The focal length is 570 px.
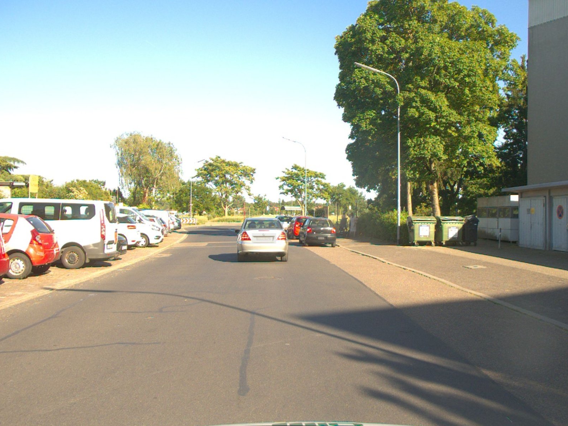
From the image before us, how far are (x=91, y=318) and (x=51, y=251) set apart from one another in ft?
21.7

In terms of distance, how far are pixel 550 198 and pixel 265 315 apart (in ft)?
67.7

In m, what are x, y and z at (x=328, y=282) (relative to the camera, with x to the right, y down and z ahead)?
(1.04, 1.54, 13.32)

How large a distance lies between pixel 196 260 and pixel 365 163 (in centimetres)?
1844

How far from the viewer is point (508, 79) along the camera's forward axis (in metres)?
30.1

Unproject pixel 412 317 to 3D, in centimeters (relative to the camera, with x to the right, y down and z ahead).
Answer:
(196, 153, 876)

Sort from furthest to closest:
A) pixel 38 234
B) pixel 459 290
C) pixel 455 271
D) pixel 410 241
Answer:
pixel 410 241 > pixel 455 271 > pixel 38 234 > pixel 459 290

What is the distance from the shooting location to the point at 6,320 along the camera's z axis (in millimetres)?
8539

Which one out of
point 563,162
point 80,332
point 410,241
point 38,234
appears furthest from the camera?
point 563,162

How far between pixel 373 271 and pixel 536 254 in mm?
10114

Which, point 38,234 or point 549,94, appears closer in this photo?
point 38,234

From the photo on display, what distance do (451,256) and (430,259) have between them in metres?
1.36

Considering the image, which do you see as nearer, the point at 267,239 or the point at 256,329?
the point at 256,329

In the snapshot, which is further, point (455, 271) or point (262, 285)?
point (455, 271)

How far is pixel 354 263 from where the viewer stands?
1877 cm

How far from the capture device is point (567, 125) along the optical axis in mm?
37394

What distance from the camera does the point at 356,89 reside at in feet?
104

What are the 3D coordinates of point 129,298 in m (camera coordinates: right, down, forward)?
(-2.88, 1.51, 10.68)

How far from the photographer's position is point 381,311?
9331 mm

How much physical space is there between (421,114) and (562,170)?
14.3m

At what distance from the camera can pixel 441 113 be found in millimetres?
29304

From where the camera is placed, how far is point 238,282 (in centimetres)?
1306

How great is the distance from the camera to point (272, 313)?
29.2 ft
